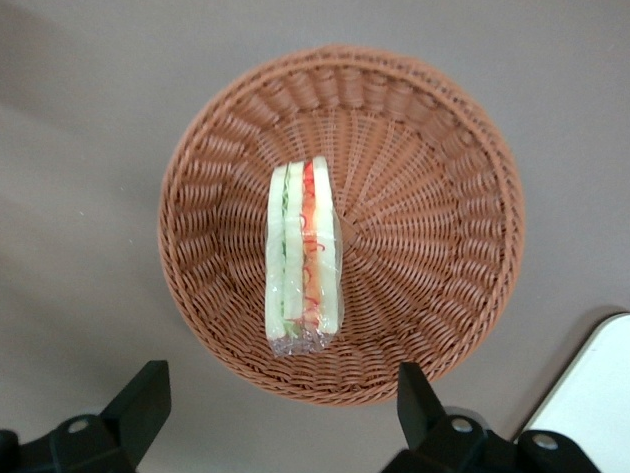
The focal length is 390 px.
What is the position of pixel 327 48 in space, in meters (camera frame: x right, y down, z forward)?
(0.009, -0.138, 0.286)

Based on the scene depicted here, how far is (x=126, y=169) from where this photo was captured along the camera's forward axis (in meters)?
0.363

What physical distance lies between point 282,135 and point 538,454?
295 mm

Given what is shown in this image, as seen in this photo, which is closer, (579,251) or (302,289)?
(302,289)

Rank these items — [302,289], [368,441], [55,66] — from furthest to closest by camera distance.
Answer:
[368,441] → [55,66] → [302,289]

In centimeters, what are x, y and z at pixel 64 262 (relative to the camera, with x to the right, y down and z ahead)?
(-24.8, 2.6, 38.2)

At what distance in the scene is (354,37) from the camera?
33.4cm

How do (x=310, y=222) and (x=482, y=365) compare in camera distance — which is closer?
(x=310, y=222)

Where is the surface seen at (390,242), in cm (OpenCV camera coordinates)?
(6.7, 0.5, 34.7)

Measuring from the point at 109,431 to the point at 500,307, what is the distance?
290 millimetres

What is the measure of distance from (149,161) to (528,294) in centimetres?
37.9

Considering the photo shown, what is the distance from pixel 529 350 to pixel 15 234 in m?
0.518

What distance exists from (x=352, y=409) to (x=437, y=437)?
1.065 ft

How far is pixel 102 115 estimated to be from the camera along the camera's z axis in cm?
35.4

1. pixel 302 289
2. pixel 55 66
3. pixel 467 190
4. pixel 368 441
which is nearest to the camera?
pixel 302 289

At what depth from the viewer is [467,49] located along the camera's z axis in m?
0.332

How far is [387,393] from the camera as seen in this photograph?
332mm

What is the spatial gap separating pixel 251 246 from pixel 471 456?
28.5cm

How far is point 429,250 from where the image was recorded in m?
0.348

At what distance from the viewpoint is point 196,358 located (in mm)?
395

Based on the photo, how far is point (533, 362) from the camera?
380mm

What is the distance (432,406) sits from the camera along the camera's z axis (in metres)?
0.114

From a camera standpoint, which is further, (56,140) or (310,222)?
(56,140)
